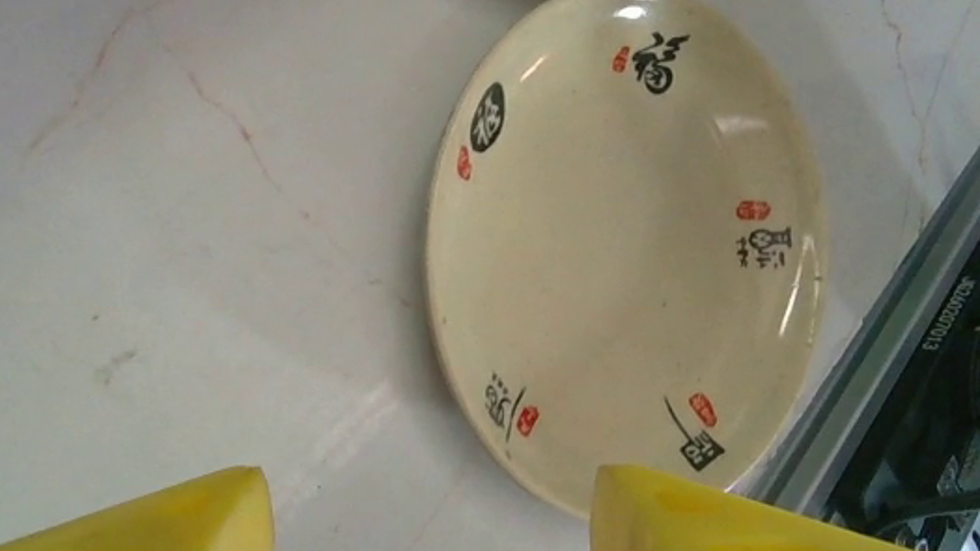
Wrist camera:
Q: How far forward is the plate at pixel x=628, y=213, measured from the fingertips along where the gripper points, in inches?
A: Around 5.2 in
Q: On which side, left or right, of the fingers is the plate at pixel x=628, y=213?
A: Right
